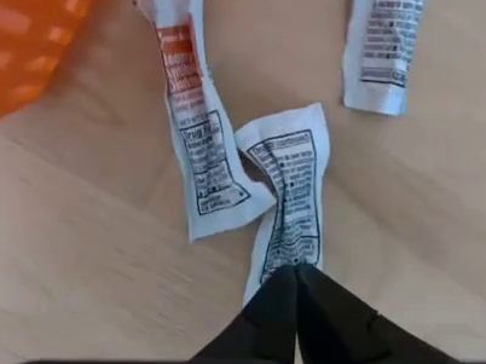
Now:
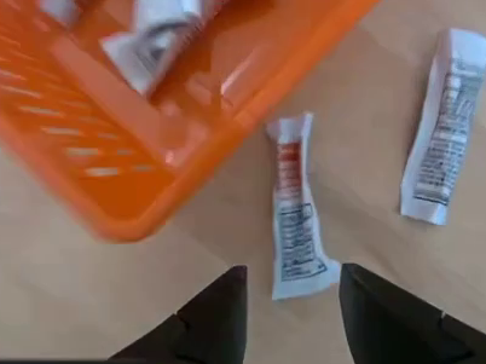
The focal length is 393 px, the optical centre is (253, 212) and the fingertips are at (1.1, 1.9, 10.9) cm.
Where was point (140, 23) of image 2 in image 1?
out of view
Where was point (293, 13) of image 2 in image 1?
out of view
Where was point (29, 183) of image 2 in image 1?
out of view
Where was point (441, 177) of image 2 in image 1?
[393, 45]
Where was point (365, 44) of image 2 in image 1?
out of view
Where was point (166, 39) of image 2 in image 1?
out of view
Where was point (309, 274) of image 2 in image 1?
[231, 203]
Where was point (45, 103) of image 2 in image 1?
out of view
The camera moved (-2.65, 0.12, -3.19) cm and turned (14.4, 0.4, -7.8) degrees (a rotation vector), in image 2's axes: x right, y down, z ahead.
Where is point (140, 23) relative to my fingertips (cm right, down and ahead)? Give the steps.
Same point in image 1: out of view, so can't triangulate
Estimated depth: about 11.2 cm
Right of the camera = (x - centre x) * depth / focal length = (140 - 253) * 11.2 / 393 = -3.2 cm
Down from the camera = (y - centre y) * depth / focal length = (23 - 212) * 11.2 / 393 = -5.4 cm
From the fingertips = (right, down, depth) - fingertips = (-3.2, -5.4, 11.2) - (1.1, 1.9, 10.9) = (-4.3, -7.3, 0.3) cm
Would closing now pinch that exact spot? no
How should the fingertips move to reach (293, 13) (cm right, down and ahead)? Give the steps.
Same point in image 1: out of view, so can't triangulate
Estimated depth: about 13.0 cm
Right of the camera = (x - centre x) * depth / focal length = (293 - 253) * 13.0 / 393 = 1.3 cm
Down from the camera = (y - centre y) * depth / focal length = (13 - 212) * 13.0 / 393 = -6.6 cm
From the fingertips = (right, down, depth) - fingertips = (1.3, -6.6, 13.0) - (1.1, 1.9, 10.9) = (0.2, -8.5, 2.1) cm
Would closing now pinch that exact spot? no
